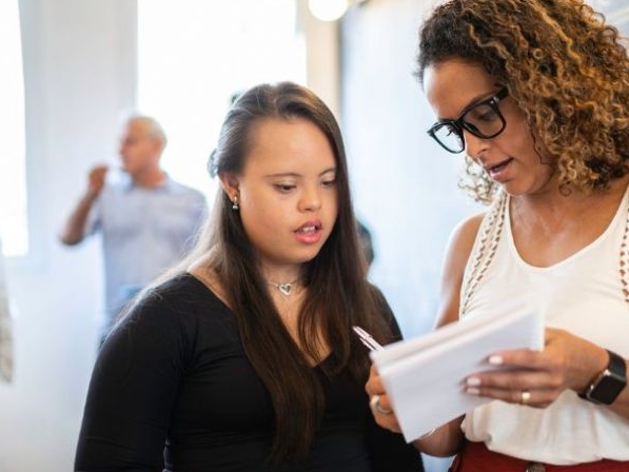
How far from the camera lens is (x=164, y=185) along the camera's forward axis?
132 inches

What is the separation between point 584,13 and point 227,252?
0.66 meters

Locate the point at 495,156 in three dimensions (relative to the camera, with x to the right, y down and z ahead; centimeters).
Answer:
(26, -12, 112)

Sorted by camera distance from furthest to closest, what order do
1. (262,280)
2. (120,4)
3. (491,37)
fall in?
(120,4) > (262,280) > (491,37)

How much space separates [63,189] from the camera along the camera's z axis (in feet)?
12.3

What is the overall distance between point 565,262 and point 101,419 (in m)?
0.69

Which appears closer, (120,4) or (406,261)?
(406,261)

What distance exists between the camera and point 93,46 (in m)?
3.77

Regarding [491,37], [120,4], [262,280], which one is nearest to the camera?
[491,37]

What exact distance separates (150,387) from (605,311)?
637 millimetres

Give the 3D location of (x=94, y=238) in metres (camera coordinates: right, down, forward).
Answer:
(-1.09, 0.01, 3.78)

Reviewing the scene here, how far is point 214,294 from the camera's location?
1200 mm

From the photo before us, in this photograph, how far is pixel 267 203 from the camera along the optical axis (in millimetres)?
1215

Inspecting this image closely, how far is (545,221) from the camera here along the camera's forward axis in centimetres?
115

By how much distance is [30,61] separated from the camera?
3.76 m

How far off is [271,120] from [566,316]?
54 centimetres

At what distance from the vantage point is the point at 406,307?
10.7ft

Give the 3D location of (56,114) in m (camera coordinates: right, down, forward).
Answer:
(-1.26, -0.59, 3.73)

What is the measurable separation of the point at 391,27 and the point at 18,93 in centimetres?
190

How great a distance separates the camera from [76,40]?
12.3 ft

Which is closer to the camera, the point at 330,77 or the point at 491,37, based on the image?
the point at 491,37

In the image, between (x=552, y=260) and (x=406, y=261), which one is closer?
(x=552, y=260)

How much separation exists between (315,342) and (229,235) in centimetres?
23
